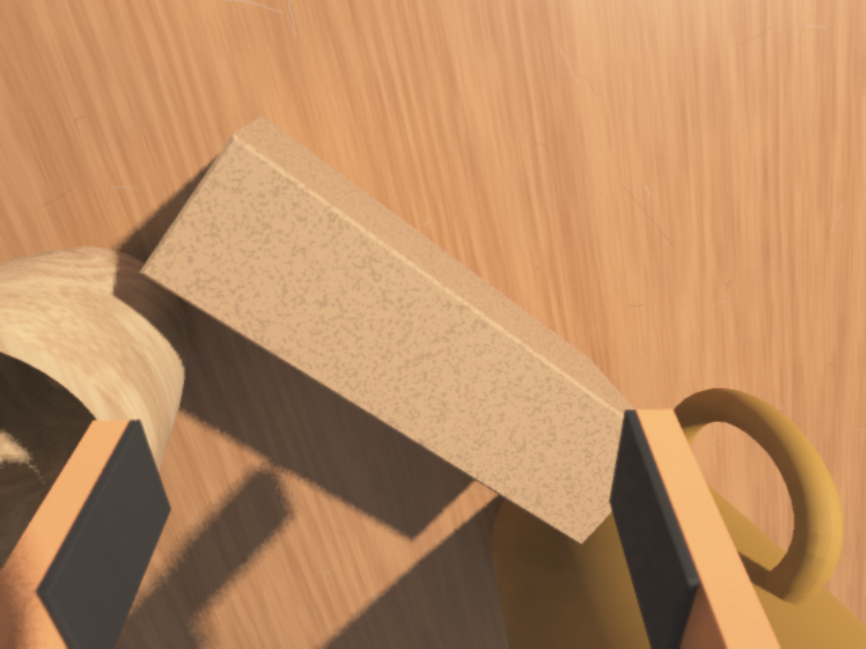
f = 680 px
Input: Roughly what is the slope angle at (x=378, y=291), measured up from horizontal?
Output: Roughly 0°
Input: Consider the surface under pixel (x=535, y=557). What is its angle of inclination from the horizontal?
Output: Roughly 85°
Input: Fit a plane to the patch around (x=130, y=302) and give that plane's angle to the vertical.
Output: Roughly 5°
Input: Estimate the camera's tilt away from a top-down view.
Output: Roughly 22°
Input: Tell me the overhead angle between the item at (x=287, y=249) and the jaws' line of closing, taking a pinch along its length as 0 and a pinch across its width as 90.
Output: Roughly 39°
